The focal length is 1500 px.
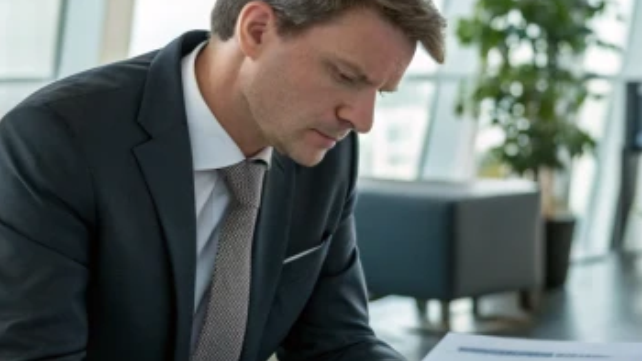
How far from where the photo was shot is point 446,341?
1.46 metres

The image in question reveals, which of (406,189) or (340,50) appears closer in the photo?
(340,50)

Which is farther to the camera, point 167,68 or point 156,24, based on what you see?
point 156,24

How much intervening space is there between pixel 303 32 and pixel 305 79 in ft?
0.21

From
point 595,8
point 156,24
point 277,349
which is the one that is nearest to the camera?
point 277,349

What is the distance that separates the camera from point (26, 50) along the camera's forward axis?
22.3 ft

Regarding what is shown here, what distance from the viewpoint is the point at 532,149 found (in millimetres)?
8801

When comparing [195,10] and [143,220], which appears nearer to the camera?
[143,220]

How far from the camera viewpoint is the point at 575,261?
10458 mm

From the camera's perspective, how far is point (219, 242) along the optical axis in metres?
2.07

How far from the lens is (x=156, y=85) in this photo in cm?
203

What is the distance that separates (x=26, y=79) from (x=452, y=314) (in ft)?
8.70

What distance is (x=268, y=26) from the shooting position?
191cm

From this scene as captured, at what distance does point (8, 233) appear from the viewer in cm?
186

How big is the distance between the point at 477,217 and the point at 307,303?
17.5ft

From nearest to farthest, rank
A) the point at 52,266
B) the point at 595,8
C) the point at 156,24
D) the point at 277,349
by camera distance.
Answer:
the point at 52,266 → the point at 277,349 → the point at 156,24 → the point at 595,8

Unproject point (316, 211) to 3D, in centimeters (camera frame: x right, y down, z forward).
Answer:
(-1, 5, 219)

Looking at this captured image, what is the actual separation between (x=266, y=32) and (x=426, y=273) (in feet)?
18.4

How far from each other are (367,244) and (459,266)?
52 centimetres

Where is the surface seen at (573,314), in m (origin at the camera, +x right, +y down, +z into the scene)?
(1.36, 0.72, 8.03)

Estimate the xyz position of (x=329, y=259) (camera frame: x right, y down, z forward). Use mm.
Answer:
(13, 120, 2286)

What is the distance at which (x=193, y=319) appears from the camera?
6.65ft

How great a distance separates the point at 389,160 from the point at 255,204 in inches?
293
